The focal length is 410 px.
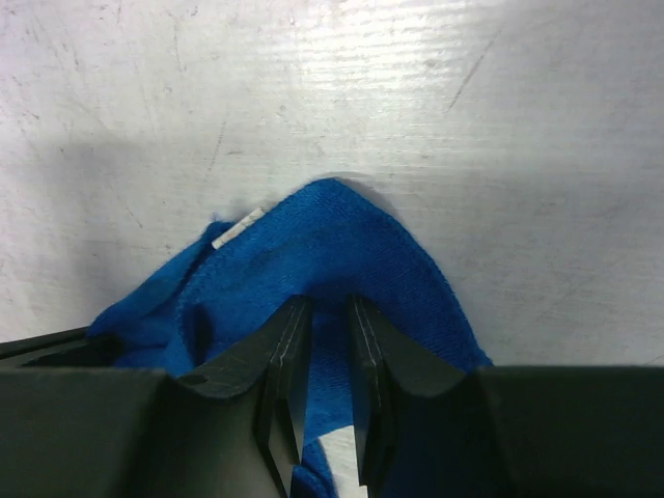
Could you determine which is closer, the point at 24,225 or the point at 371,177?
the point at 371,177

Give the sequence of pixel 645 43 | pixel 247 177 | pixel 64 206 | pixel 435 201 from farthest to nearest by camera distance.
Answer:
pixel 64 206
pixel 247 177
pixel 435 201
pixel 645 43

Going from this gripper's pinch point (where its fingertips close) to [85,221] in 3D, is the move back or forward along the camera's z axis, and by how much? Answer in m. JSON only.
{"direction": "forward", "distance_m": 0.043}

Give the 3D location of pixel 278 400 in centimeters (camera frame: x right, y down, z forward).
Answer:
(-0.9, 2.7, 7.2)

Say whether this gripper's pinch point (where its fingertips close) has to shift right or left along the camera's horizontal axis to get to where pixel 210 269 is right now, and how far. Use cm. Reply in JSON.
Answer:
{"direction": "left", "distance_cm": 4.4}

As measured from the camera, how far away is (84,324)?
0.746ft

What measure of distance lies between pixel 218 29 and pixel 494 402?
0.14 meters

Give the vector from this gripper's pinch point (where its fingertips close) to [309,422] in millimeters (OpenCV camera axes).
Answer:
(-6, 56, 24)

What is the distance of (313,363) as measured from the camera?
160 millimetres

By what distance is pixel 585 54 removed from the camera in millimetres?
99

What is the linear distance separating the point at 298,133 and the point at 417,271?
60mm

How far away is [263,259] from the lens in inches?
6.04

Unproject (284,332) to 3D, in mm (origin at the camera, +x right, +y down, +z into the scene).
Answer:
(-11, 21, 101)

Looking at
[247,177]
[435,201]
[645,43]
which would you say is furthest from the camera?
[247,177]

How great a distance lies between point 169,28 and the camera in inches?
5.40

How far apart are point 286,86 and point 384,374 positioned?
9.5 centimetres

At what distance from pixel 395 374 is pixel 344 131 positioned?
3.19 inches

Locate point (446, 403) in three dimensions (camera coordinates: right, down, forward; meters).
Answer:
(0.011, 0.015, 0.039)

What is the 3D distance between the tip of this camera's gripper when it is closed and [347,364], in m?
0.03

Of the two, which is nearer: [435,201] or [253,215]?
[435,201]

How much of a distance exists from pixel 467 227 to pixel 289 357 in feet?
0.23

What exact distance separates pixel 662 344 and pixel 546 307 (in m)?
0.03

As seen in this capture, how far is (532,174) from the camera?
114 mm

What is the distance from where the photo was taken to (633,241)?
0.11m

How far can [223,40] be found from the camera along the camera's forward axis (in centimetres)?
13.2

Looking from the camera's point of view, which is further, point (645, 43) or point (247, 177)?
point (247, 177)

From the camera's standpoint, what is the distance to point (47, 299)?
0.23 m
